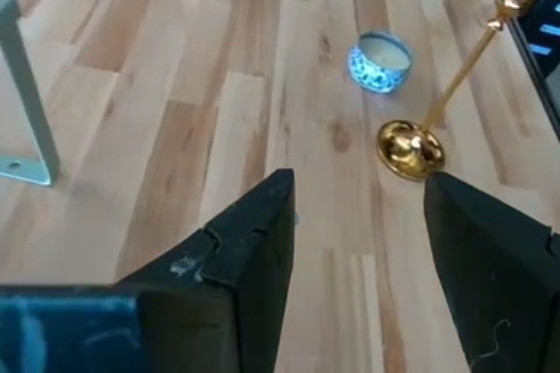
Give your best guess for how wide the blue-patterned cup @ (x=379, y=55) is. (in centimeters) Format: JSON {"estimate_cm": 5.9}
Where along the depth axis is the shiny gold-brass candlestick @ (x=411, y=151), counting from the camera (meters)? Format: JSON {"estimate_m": 0.422}
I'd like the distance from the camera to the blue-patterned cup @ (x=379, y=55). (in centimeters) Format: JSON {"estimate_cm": 47.6}
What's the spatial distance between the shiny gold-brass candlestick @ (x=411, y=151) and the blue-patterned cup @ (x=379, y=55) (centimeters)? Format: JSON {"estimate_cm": 11.0}
